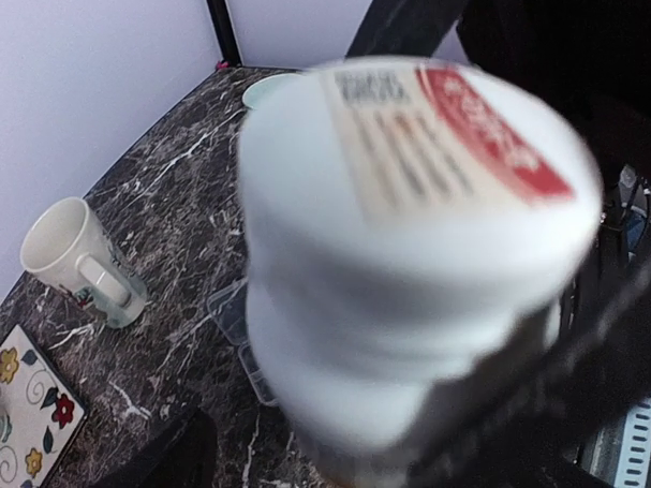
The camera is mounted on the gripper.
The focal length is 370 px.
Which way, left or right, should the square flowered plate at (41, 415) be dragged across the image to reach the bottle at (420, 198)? right
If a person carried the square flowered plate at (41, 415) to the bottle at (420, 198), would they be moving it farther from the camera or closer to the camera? closer
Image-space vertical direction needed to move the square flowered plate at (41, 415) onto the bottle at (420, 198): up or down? up
